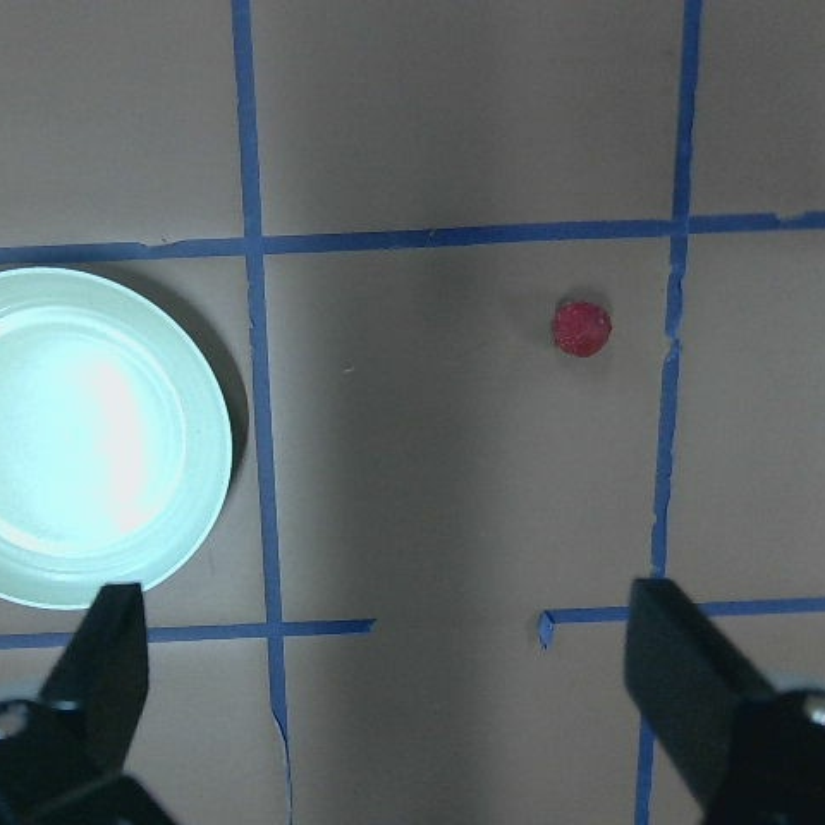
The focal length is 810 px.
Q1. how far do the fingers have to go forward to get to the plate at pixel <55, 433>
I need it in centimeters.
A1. About 30.6 cm, forward only.

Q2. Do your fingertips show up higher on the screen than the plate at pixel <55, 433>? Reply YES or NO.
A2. NO.

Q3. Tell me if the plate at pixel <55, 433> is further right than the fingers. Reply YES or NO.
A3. NO

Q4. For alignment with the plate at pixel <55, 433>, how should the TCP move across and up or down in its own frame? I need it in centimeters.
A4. It's 17.7 cm to the left and 4.0 cm down.

